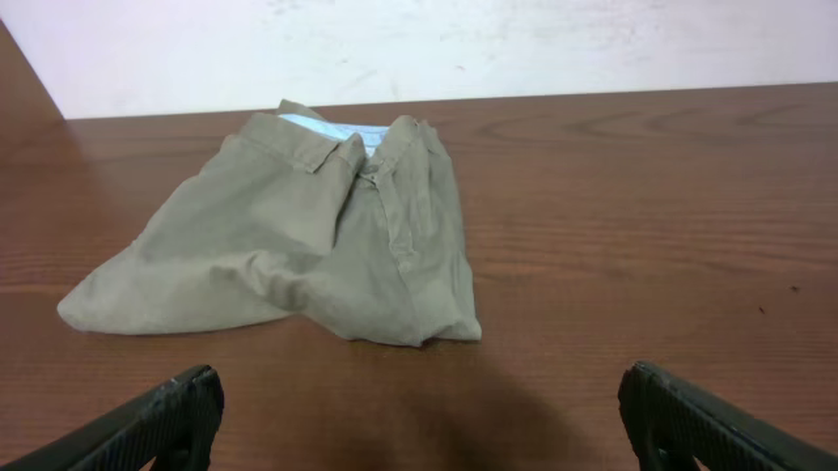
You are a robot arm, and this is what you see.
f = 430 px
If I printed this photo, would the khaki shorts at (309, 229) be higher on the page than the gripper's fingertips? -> Yes.
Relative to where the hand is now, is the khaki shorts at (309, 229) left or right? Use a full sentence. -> With the gripper as reference, the khaki shorts at (309, 229) sits to the left.
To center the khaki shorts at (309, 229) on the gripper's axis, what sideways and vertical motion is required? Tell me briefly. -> Go 3.4 in left and 2.7 in down.
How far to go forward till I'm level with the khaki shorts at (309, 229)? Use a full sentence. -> The forward distance from the fingertips along the gripper's pointing direction to the khaki shorts at (309, 229) is 9.0 in.
